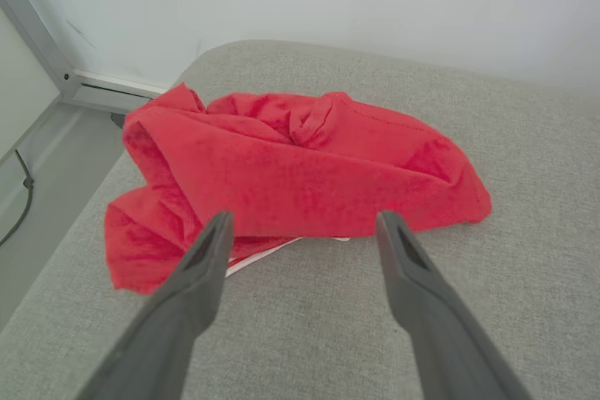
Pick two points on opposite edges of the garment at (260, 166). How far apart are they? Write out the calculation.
Real span ≈ 20.8 cm
Opposite edges: (117, 197), (434, 129)
Span in pixels = √((434 − 117)² + (197 − 129)²) = 324 px
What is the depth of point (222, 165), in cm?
18.6
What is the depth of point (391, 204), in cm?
20.7
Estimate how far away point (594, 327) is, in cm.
19.7
